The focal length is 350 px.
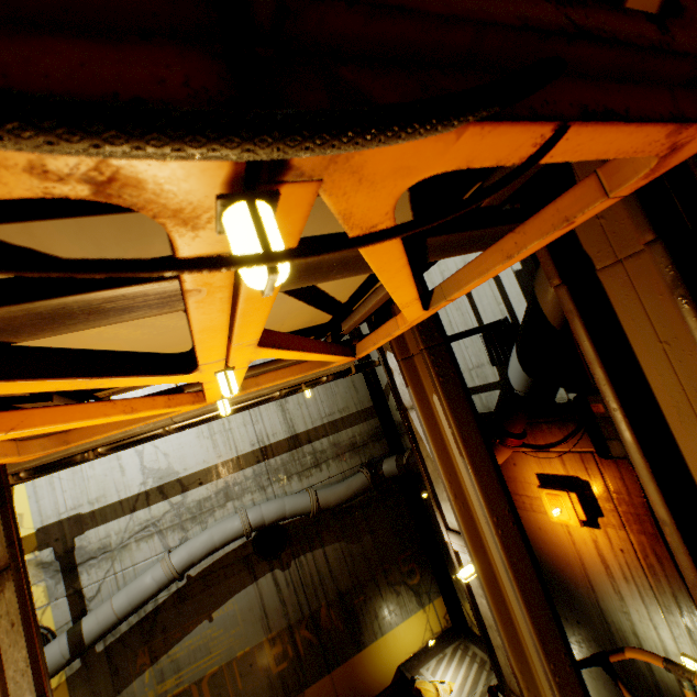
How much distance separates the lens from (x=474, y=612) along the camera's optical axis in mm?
3720

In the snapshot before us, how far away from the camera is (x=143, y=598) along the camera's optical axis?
6.51 meters

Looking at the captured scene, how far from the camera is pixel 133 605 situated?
6440 mm

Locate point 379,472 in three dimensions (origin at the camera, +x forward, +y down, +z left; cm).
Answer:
(861, 301, -77)

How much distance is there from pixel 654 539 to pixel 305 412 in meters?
7.25

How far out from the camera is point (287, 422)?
9.39 metres

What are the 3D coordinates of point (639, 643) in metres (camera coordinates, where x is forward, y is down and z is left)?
(5.04, 4.22, -4.16)

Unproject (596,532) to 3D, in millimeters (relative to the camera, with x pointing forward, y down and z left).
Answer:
(5187, 2707, -3653)

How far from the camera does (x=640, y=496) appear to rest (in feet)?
14.7

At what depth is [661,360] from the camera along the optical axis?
5.43ft

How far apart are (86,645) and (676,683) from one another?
9.06 metres

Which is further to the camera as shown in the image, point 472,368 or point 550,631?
point 472,368

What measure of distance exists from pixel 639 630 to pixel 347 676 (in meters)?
6.57

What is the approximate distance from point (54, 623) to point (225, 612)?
3.22m

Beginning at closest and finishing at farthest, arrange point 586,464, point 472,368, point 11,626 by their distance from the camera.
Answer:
point 11,626 → point 586,464 → point 472,368

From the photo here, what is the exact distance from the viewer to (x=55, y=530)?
23.8ft

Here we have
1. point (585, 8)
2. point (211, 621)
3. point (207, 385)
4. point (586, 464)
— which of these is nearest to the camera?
point (585, 8)

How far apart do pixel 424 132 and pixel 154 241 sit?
977 mm

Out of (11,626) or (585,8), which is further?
(11,626)

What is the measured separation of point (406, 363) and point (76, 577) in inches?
334

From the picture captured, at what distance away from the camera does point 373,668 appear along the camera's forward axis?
8603 mm

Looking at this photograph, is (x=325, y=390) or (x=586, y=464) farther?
(x=325, y=390)

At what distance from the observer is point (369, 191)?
1.93ft
